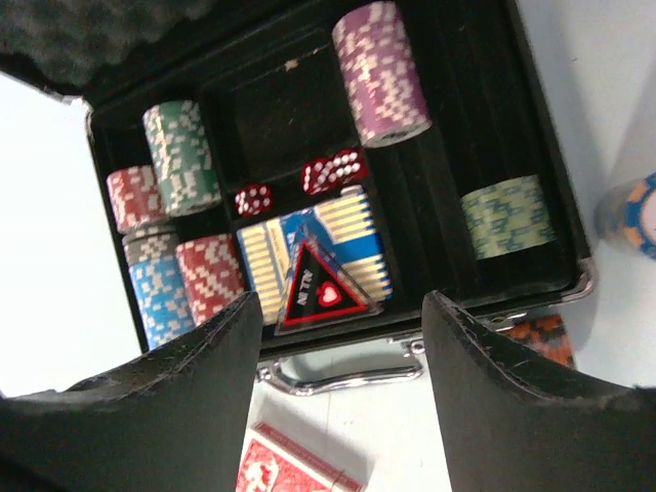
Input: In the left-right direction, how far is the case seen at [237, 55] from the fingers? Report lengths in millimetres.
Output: Left by 65 mm.
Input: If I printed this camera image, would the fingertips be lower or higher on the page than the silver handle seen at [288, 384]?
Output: Higher.
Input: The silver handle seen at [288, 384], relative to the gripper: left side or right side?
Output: Left.
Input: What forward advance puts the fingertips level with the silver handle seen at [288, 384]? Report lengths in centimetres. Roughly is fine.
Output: 4 cm.
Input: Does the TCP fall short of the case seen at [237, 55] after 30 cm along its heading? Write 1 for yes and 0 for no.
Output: 0
